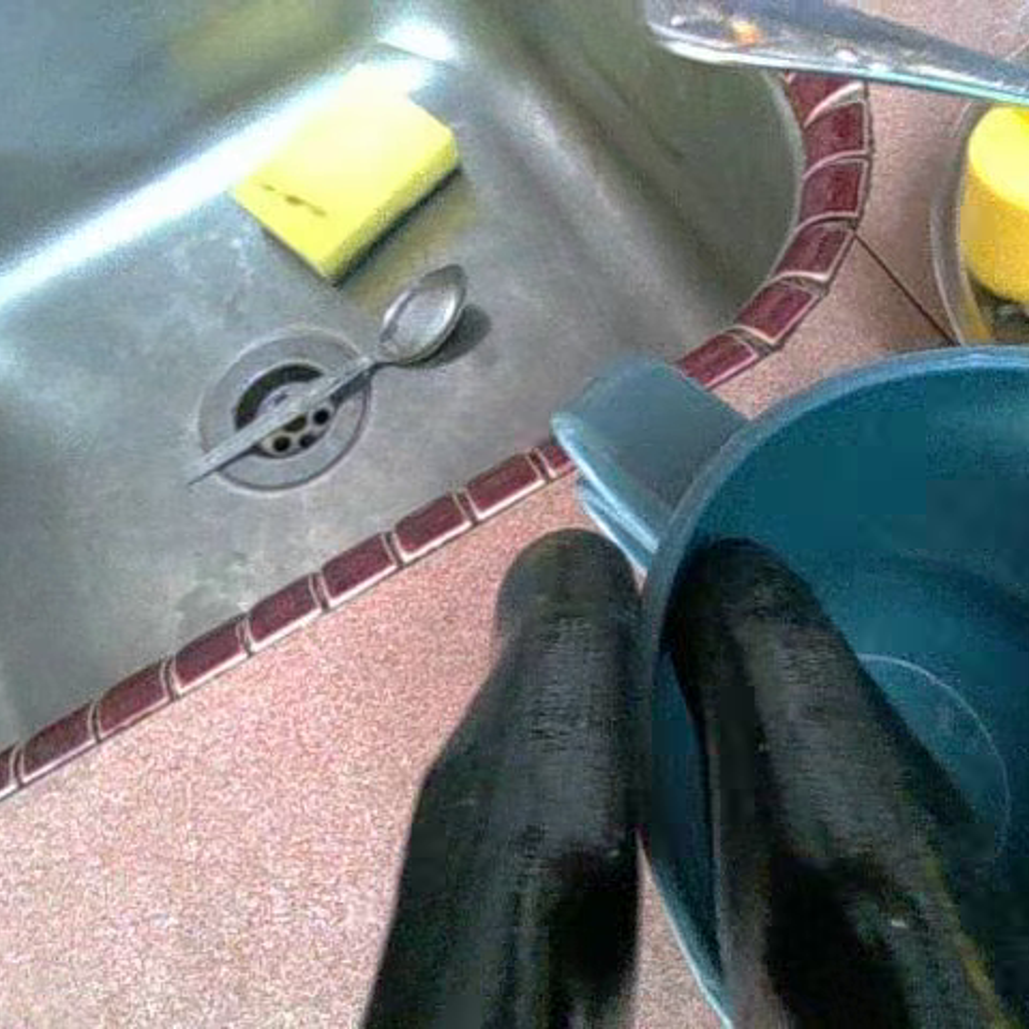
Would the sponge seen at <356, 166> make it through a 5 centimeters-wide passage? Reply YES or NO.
NO
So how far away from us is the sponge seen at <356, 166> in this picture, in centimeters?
42.5 centimeters
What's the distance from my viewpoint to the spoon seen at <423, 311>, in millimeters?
410 millimeters
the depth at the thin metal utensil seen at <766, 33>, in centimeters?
12.9 centimeters
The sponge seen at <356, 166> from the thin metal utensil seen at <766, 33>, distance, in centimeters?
34.1 centimeters
